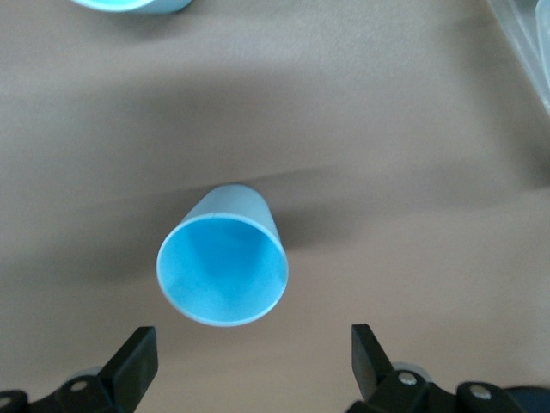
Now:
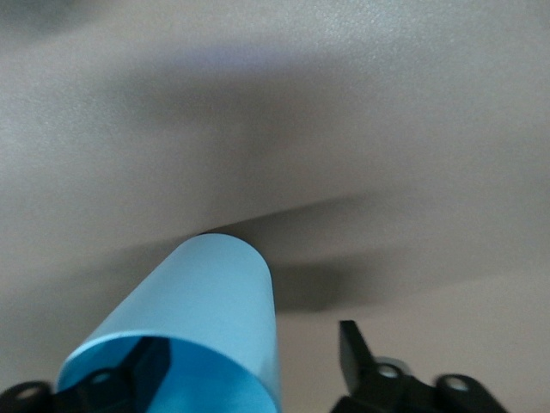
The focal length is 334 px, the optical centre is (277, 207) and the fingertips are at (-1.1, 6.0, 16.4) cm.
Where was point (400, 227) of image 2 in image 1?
[354, 186]
